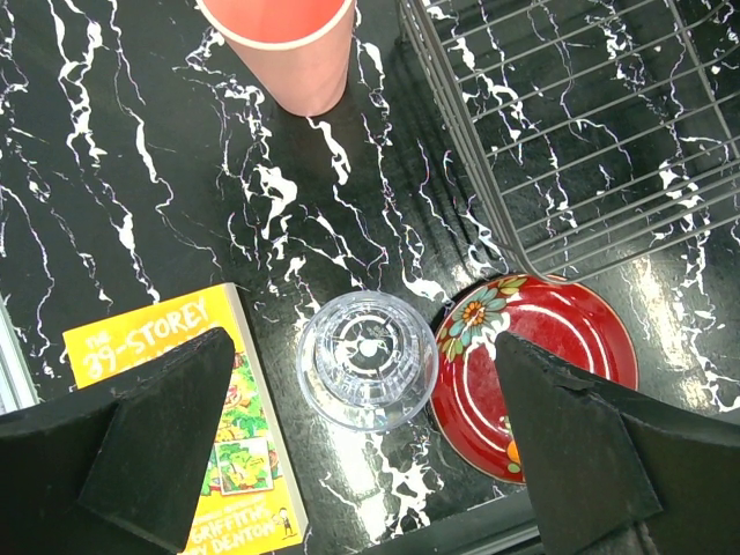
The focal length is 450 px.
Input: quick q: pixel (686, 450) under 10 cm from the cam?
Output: Yes.
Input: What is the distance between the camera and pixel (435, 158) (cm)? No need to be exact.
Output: Roughly 36 cm from the viewpoint.
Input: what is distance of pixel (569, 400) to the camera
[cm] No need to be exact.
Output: That's 10 cm.
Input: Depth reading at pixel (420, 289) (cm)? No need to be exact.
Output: Looks like 35 cm.
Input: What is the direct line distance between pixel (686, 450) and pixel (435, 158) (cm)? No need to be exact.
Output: I get 32 cm.
